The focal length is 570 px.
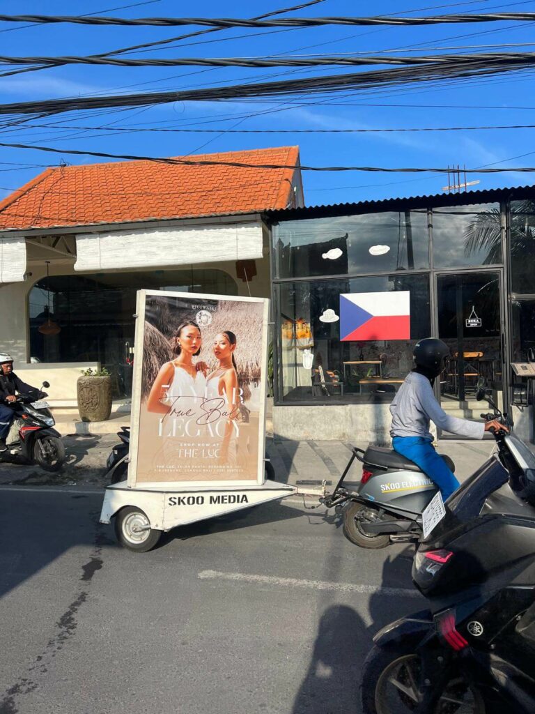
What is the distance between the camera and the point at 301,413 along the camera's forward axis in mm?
10461

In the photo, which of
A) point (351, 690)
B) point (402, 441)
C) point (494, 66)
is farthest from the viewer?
point (494, 66)

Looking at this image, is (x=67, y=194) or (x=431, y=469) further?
(x=67, y=194)

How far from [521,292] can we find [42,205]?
10.8 m

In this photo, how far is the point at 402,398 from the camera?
4.77 meters

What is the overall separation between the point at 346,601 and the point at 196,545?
1.68m

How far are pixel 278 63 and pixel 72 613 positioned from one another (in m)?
6.33

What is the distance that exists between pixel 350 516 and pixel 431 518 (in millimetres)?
2531

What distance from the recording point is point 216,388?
5105 millimetres

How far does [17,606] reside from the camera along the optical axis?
12.8 feet

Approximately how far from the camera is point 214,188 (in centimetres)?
1331

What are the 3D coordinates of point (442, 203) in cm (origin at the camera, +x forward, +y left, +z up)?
(995, -305, 269)

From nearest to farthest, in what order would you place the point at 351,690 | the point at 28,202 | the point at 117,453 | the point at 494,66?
the point at 351,690
the point at 117,453
the point at 494,66
the point at 28,202

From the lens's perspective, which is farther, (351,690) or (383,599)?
(383,599)

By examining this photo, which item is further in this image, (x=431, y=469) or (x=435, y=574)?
(x=431, y=469)

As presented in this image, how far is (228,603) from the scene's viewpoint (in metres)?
3.96

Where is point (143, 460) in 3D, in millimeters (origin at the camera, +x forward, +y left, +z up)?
(5004, 1088, -911)

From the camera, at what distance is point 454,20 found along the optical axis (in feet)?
20.2

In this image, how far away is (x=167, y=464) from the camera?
504 centimetres

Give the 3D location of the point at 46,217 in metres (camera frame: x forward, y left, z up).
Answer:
(12.35, 4.81, 3.02)

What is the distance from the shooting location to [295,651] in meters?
3.31

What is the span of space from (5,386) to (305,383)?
16.9ft

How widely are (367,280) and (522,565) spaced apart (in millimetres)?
8581
